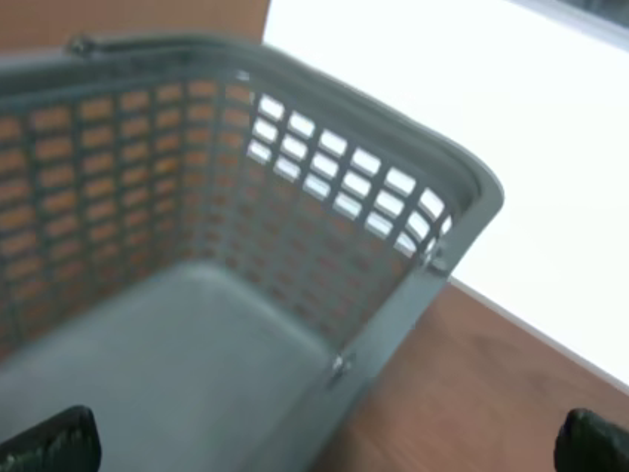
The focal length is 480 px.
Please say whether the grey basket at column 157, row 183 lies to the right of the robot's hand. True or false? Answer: false
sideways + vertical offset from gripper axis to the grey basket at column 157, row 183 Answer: left: 160 millimetres; down: 62 millimetres
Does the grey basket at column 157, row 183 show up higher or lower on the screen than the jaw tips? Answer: higher
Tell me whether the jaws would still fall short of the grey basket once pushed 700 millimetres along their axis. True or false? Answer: false
